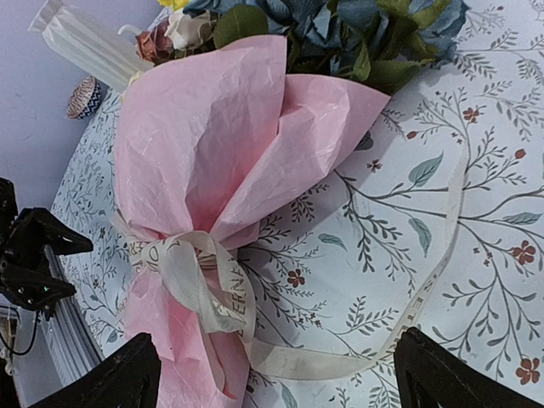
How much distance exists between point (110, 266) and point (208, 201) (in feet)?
0.850

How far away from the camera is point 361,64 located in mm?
166

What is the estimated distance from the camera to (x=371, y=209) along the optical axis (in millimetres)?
197

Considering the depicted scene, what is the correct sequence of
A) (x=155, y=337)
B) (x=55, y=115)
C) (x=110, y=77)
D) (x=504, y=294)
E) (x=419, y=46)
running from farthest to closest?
(x=55, y=115)
(x=110, y=77)
(x=155, y=337)
(x=419, y=46)
(x=504, y=294)

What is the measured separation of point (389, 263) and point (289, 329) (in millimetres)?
87

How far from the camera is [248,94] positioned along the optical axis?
162 mm

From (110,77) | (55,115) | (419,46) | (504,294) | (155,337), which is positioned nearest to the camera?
(504,294)

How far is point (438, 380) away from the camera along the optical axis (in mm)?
65

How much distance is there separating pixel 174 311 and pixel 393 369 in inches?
6.14

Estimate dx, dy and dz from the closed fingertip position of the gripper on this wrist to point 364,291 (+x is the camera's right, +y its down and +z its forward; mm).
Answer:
(60, 8, 89)

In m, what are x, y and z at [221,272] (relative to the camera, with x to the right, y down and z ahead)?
(-0.032, 0.044, 0.176)

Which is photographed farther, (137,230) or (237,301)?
(137,230)

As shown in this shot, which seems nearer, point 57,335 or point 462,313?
point 462,313

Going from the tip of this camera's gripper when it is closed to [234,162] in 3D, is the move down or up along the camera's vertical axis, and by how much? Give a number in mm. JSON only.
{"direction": "up", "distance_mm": 77}

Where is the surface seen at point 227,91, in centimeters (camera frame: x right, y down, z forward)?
(-2.7, -6.5, 16.0)

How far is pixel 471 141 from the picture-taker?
170mm

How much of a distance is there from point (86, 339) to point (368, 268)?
16.27 inches

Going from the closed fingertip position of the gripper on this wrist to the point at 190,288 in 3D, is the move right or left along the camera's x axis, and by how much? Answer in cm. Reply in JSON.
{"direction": "left", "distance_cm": 4.7}

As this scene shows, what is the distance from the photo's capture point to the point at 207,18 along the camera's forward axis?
21.1 cm

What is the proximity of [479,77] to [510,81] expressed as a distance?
0.088 feet

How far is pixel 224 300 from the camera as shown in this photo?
179 millimetres

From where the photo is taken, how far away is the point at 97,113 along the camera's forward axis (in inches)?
22.92

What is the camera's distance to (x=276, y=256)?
8.85 inches

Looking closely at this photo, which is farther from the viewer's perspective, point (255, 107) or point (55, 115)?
point (55, 115)

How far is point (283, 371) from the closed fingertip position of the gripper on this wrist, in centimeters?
12.1

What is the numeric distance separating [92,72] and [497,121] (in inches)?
20.51

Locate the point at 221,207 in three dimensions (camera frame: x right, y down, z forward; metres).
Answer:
(-0.035, 0.004, 0.191)
